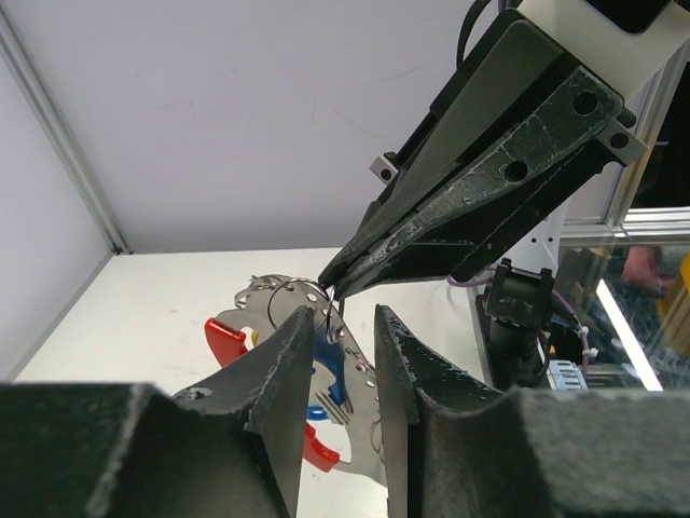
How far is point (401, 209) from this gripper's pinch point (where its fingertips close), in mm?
43

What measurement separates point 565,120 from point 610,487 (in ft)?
0.486

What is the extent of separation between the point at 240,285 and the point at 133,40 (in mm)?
429

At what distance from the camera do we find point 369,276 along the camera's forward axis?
0.158m

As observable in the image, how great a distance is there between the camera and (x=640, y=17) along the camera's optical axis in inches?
5.33

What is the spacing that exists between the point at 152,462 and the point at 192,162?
2.694 ft

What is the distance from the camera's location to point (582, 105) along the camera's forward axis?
0.481ft

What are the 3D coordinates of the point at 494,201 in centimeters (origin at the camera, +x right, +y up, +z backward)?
(6.2, 2.6, -17.6)

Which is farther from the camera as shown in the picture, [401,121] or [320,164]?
[320,164]

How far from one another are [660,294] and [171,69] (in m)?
0.855

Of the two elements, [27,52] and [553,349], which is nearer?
[553,349]

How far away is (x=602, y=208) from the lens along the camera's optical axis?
0.785m

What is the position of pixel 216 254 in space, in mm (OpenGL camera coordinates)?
(-259, 18, -847)

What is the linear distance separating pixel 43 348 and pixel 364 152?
2.075 feet

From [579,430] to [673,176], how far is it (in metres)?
2.247

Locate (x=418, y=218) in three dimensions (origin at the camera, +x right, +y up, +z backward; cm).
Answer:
(2.7, 1.6, -15.6)

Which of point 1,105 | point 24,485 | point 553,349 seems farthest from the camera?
point 1,105

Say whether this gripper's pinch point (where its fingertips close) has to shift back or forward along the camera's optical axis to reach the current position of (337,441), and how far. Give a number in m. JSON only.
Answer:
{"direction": "forward", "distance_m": 0.358}

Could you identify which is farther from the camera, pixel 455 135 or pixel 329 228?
pixel 329 228

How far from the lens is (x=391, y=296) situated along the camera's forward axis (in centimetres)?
70.4

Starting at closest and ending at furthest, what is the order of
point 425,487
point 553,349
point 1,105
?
1. point 425,487
2. point 553,349
3. point 1,105

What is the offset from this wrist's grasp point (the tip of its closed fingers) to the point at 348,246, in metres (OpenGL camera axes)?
(0.001, 0.024, -0.006)

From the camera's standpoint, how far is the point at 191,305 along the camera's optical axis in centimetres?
73.5

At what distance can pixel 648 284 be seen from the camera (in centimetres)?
67.3

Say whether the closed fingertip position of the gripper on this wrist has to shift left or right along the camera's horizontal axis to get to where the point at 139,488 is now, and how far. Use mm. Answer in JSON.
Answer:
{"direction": "left", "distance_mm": 16}

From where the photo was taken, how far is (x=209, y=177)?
0.802m

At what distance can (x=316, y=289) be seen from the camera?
0.533 ft
